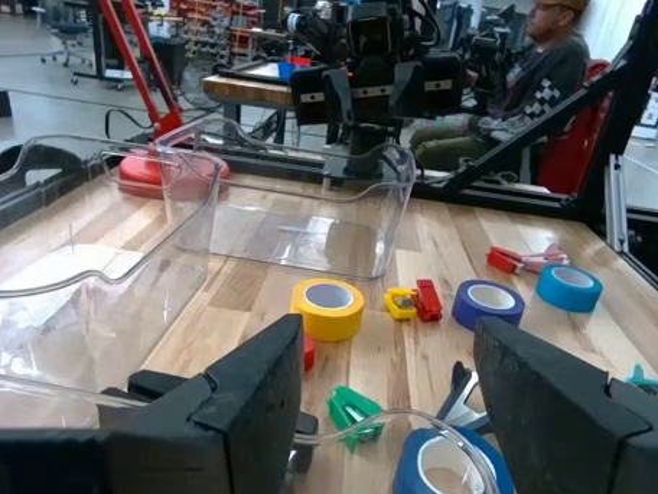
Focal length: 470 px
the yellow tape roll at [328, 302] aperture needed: 54 mm
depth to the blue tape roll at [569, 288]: 448 mm
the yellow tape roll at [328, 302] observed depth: 385 mm
